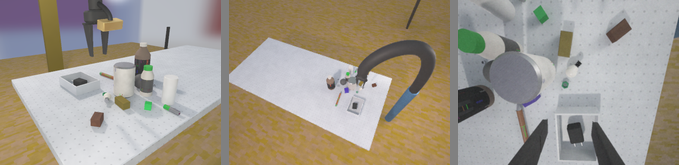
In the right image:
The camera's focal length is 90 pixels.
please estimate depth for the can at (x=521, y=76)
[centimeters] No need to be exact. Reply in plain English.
The can at (x=521, y=76) has a depth from the camera of 12 cm.
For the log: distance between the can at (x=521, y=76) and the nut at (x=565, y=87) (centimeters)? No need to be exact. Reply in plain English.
A straight line from the can at (x=521, y=76) to the nut at (x=565, y=87) would be 12 cm long.
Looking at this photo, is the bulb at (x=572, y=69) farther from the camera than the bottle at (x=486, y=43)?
yes
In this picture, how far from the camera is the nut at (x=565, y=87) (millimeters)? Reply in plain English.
In camera coordinates, the nut at (x=565, y=87) has a depth of 231 mm.
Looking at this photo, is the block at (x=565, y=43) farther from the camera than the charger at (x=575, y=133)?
no
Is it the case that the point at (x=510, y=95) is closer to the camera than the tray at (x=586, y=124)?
yes
